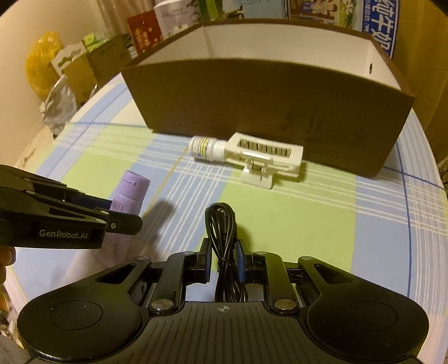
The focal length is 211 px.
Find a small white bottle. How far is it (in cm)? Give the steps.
Position in the image: (206, 149)
Opposite edges: (206, 161), (208, 137)
Apparent size = sqrt((208 - 206)^2 + (161 - 137)^2) = 24 px
Actual size ≈ 2.8 cm
Distance = focal length * actual size / apparent size = 211 * 2.8 / 24 = 24.6 cm
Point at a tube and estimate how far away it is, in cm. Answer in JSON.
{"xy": [130, 193], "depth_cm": 18.1}
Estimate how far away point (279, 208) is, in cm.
20.9
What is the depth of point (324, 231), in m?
0.186
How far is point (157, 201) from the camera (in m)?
0.238
